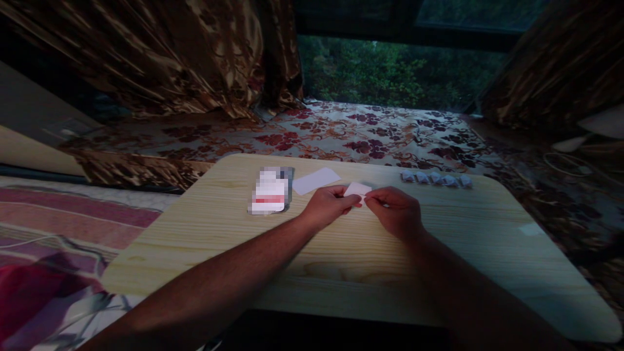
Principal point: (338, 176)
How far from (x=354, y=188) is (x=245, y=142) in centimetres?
74.4

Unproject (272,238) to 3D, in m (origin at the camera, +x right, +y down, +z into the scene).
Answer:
(-0.096, 0.120, 0.225)

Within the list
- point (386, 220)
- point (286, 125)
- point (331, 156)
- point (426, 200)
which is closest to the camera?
point (386, 220)

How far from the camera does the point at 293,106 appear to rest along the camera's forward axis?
1053mm

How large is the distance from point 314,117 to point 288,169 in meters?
0.831

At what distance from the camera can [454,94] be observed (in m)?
5.409

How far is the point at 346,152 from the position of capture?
76.8cm

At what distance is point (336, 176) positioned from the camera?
0.406 m

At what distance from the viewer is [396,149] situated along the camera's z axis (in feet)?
2.693

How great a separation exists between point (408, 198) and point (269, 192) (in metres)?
0.306

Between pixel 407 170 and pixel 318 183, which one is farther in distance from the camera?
pixel 407 170

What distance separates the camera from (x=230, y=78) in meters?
0.840

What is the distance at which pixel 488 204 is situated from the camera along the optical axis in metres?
0.382

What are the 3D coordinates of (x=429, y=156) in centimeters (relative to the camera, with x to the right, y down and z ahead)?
(46.5, -13.8, 78.6)

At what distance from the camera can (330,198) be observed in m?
0.262

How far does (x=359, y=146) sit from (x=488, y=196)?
22.84 inches

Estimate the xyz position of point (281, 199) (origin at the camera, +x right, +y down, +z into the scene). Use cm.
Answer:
(-12.0, 6.3, 32.6)

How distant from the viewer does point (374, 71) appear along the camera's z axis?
3.026m

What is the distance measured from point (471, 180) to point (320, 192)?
432 millimetres

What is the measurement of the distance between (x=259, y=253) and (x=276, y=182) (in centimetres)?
21.0

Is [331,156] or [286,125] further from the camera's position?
[286,125]

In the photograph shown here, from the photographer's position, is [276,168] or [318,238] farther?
[276,168]

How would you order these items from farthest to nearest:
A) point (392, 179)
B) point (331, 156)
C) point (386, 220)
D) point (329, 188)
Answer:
point (331, 156)
point (392, 179)
point (329, 188)
point (386, 220)
